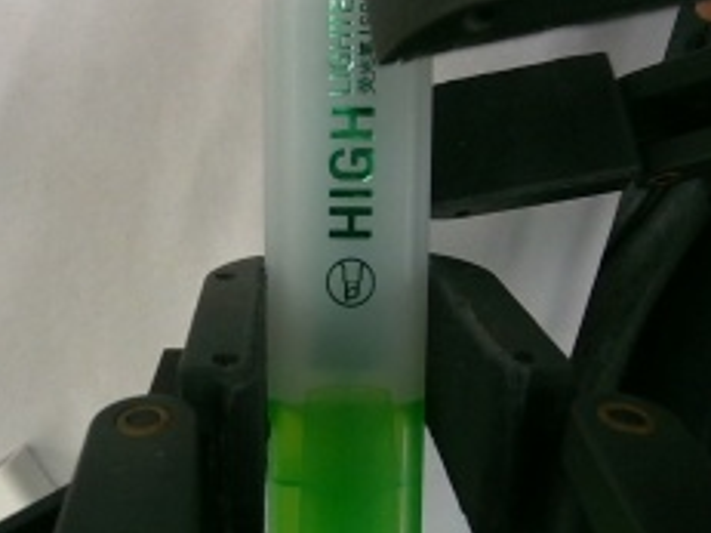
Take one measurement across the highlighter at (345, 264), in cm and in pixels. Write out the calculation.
Real size ~ 2.0 cm
Edge pixels: (266, 264), (426, 264)
Size in pixels = 426 - 266 = 160 px
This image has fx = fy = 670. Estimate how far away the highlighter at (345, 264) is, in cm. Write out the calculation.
Distance = focal length * real size / size in pixels = 670 * 2.0 / 160 = 8.4 cm
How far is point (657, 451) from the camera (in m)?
0.063
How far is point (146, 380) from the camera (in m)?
0.166
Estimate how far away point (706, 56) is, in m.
0.114
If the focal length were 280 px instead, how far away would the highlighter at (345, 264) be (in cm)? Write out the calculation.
Distance = focal length * real size / size in pixels = 280 * 2.0 / 160 = 3.5 cm
